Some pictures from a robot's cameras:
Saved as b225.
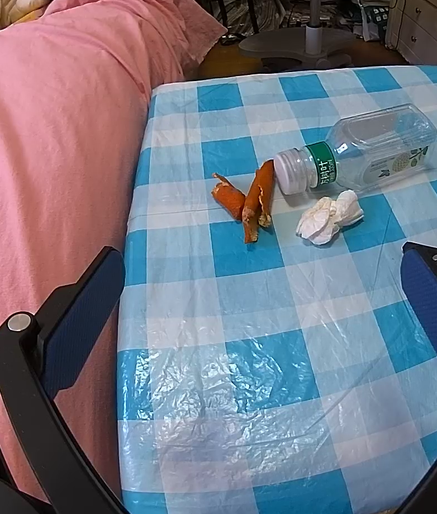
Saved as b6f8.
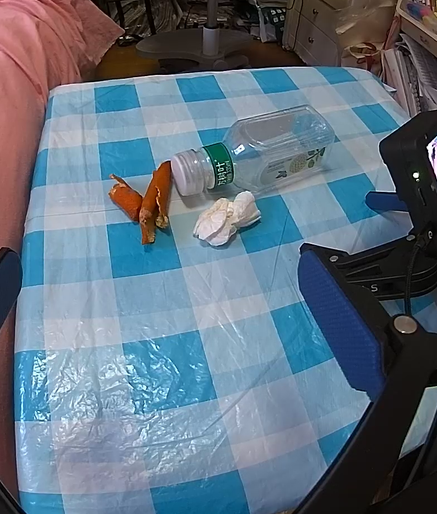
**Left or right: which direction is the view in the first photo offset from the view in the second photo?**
Left.

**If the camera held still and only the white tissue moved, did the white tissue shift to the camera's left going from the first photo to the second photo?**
Yes.

